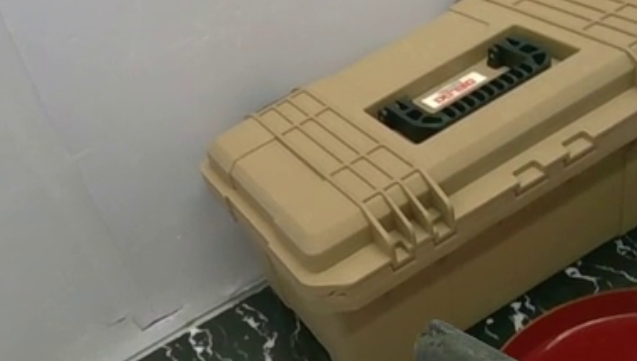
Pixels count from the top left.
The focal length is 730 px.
Input: From this vantage point, how far off is the spot at (x=149, y=14) (inches)?
Output: 26.3 in
Input: Estimate depth: the spot at (x=94, y=318). (Unit: inches)
Output: 30.4 in
Input: distance from camera to the spot at (x=159, y=356) (inches)?
Output: 30.6 in
Input: Find the distance between the spot at (x=283, y=288) and the camera. (Unit: inches)
Output: 29.3 in
